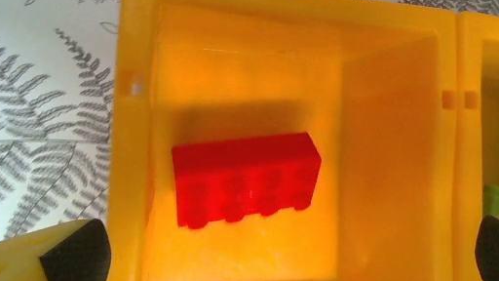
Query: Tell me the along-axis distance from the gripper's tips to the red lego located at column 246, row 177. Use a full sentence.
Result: Along the gripper's pointing direction, the red lego located at column 246, row 177 lies ahead of the fingertips by 5.9 centimetres.
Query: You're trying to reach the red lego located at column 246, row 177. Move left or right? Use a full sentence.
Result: To grasp the red lego located at column 246, row 177, the jaws have to slide left.
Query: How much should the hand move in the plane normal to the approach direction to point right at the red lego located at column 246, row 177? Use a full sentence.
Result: The alignment correction needed for the red lego located at column 246, row 177 in the gripper's own frame is 1.8 centimetres to the left and 2.7 centimetres down.
